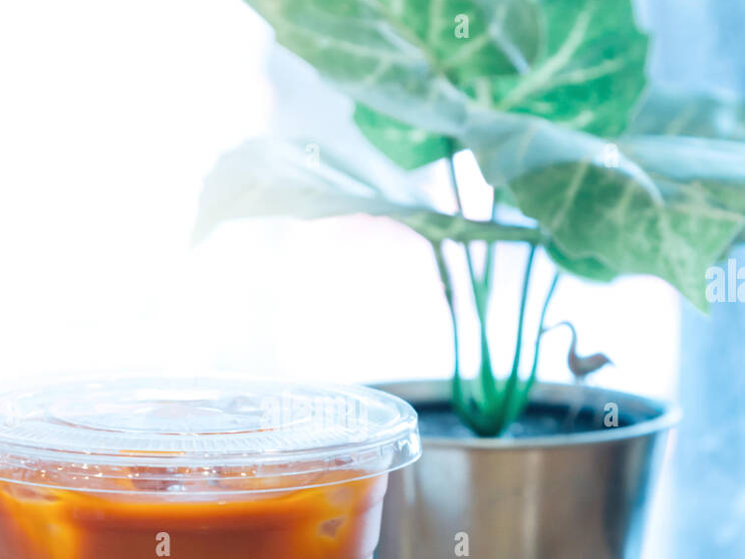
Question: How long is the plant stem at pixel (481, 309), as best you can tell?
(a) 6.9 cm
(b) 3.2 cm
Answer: (a)

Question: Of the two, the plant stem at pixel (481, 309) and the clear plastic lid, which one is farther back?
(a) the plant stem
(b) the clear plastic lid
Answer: (a)

